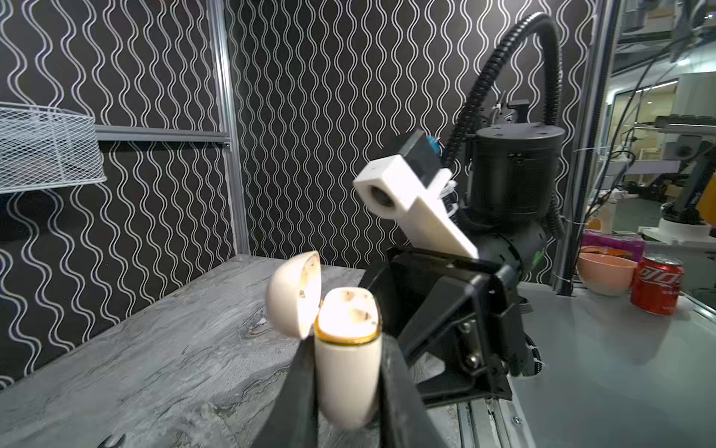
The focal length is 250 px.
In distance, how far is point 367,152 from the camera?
2.473 feet

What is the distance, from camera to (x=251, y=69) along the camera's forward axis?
2.700ft

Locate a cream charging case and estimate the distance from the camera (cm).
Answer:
[347,350], 7.2 cm

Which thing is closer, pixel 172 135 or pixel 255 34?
pixel 172 135

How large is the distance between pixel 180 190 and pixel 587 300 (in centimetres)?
112.4

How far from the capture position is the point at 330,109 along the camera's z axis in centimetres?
76.1

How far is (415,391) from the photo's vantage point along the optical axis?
68 millimetres

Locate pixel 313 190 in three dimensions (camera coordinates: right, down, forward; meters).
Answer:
(-0.128, -0.060, 0.842)

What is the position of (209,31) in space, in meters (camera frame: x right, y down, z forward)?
(-0.461, -0.538, 0.809)

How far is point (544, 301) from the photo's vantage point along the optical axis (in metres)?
0.615

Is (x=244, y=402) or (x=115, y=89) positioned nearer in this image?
(x=244, y=402)

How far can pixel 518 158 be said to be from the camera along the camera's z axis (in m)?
0.172

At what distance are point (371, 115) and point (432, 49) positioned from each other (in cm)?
21.3

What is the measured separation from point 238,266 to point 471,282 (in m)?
0.821

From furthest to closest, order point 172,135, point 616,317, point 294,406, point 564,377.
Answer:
point 172,135, point 616,317, point 564,377, point 294,406

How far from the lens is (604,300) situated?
61.5cm

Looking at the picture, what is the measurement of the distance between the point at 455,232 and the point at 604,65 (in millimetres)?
675

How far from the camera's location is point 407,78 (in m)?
0.675
